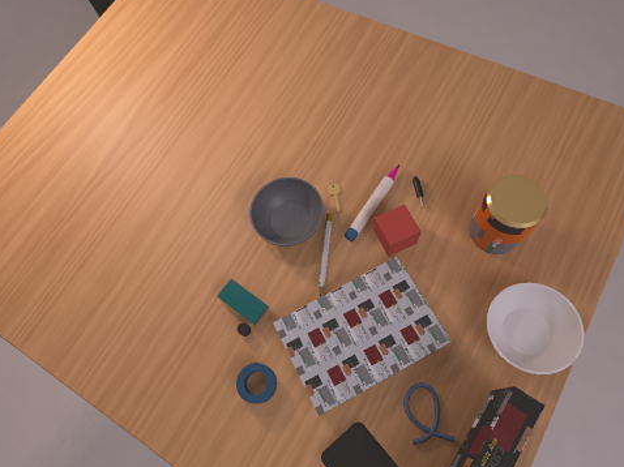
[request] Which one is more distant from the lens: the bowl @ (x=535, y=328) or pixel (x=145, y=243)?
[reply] pixel (x=145, y=243)
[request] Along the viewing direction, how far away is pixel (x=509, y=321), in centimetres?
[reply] 62.0 centimetres
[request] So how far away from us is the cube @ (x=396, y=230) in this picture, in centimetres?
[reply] 63.9 centimetres
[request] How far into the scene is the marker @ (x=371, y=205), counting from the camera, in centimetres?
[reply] 69.0 centimetres
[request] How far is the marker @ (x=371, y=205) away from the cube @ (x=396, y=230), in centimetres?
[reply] 7.0 centimetres
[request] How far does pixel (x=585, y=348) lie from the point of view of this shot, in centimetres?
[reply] 123.1 centimetres
